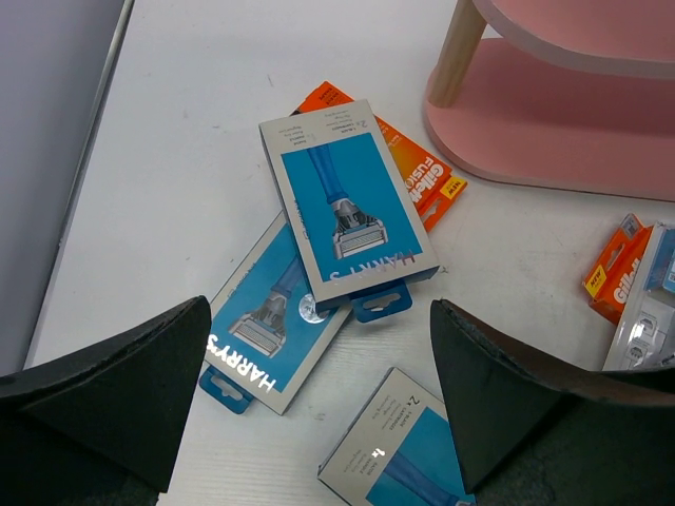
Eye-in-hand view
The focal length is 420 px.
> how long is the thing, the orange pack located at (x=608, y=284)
Approx. 0.106 m.
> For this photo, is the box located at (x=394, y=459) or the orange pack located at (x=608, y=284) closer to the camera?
The box.
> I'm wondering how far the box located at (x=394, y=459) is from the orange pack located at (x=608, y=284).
Approx. 0.260 m.
